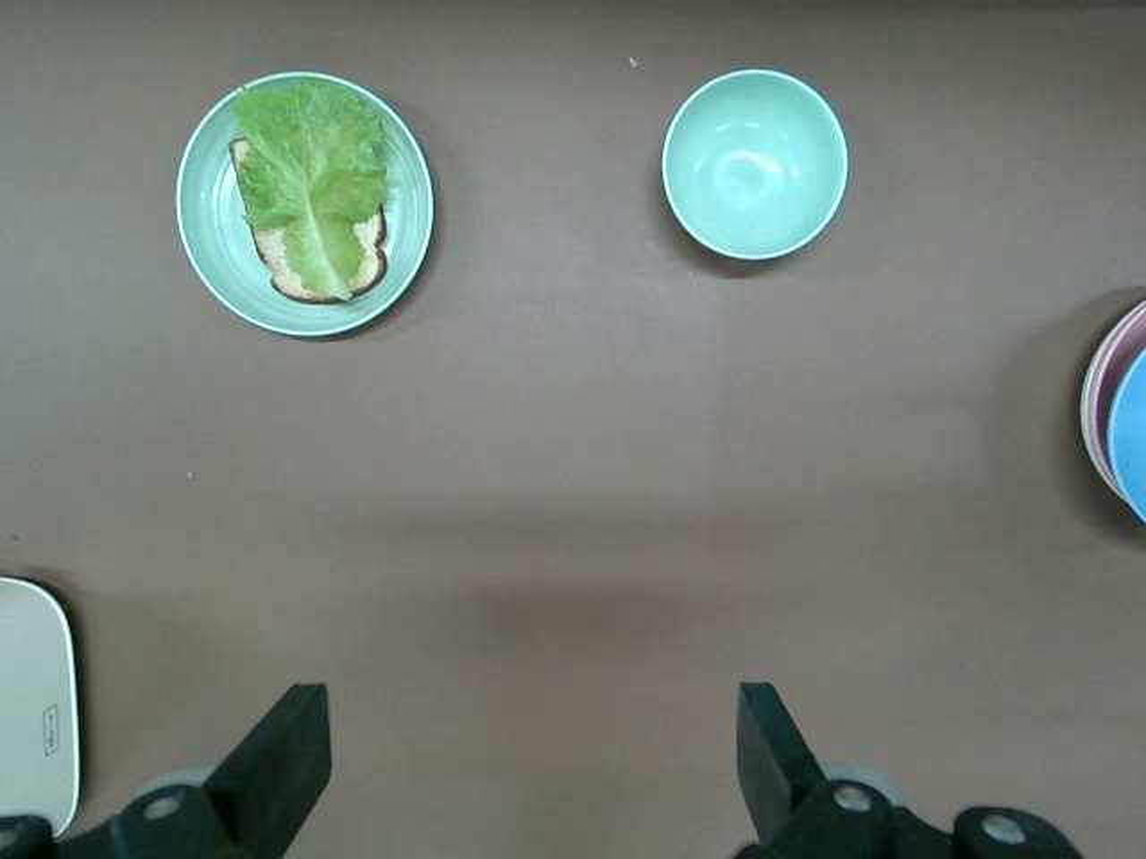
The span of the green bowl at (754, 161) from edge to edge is 13.6 centimetres.
